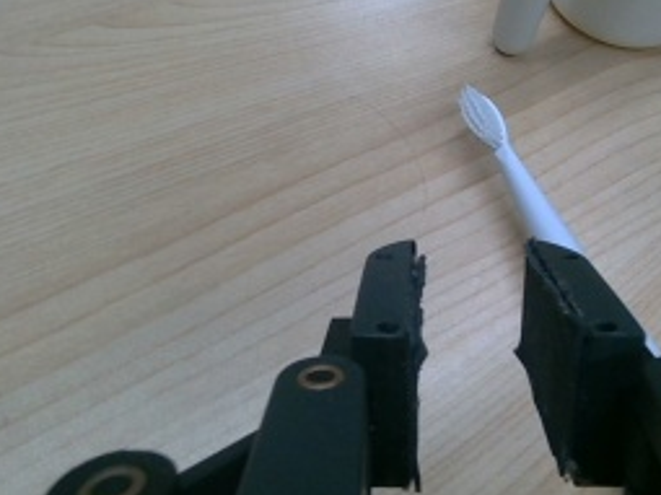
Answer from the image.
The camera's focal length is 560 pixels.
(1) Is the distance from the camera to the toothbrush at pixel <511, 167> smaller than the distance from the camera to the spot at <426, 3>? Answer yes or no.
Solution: yes
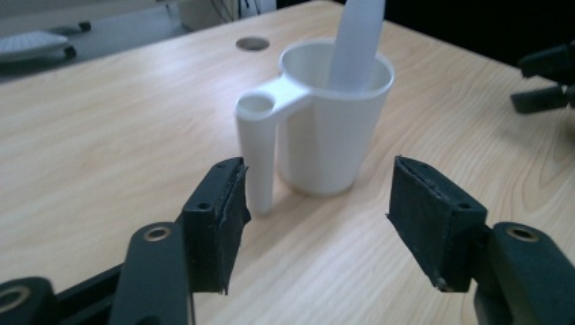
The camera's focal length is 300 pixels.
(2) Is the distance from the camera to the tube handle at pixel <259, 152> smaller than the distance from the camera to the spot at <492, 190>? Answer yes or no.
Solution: yes
